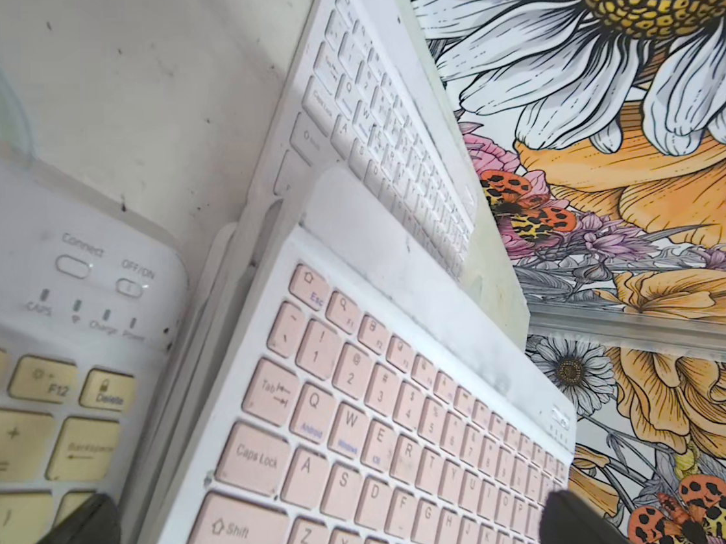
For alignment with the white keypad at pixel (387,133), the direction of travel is right.
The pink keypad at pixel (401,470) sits 9.8 cm from the gripper's fingertips.
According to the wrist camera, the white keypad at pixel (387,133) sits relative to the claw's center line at 4.5 cm up.
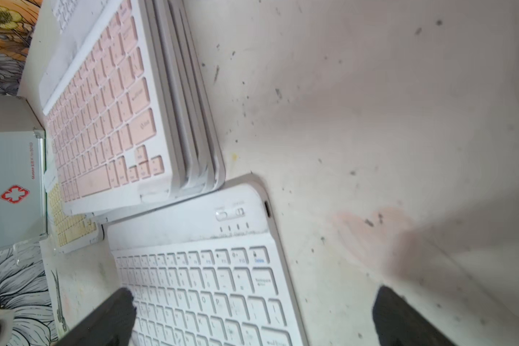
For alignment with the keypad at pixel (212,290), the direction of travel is left.
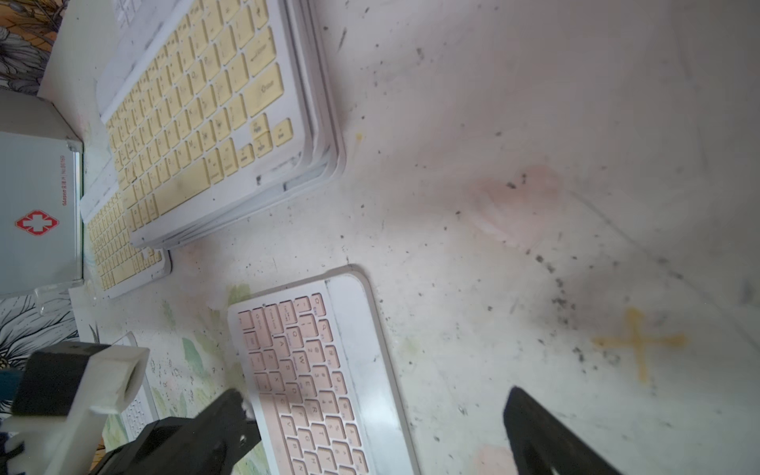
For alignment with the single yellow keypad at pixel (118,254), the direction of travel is left.
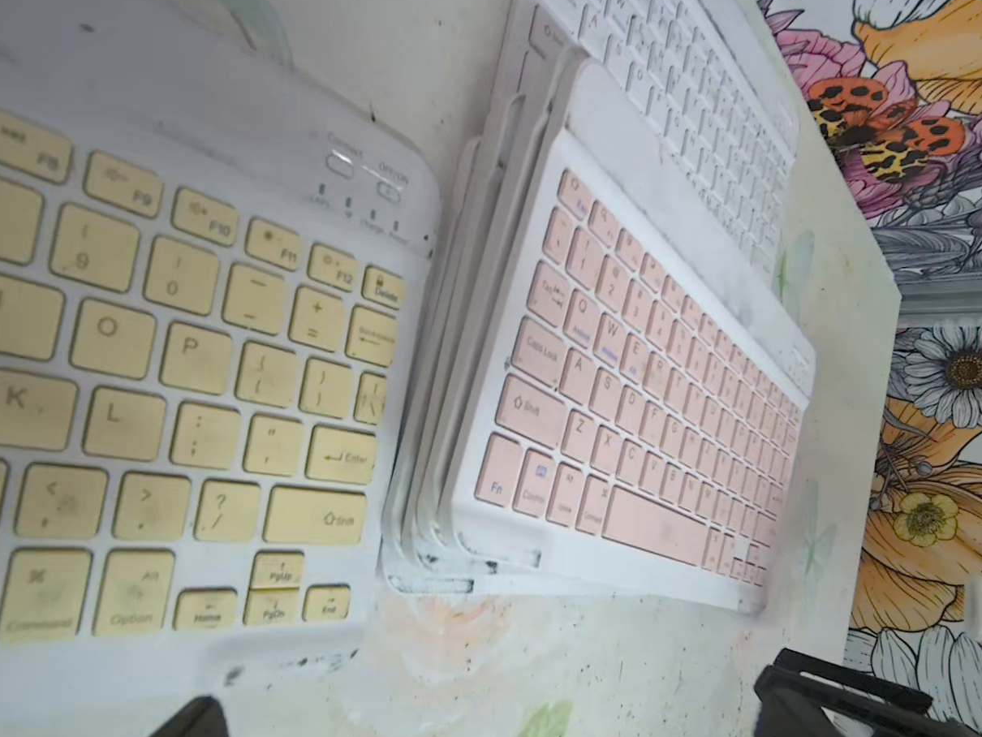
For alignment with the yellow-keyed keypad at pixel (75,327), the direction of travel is left.
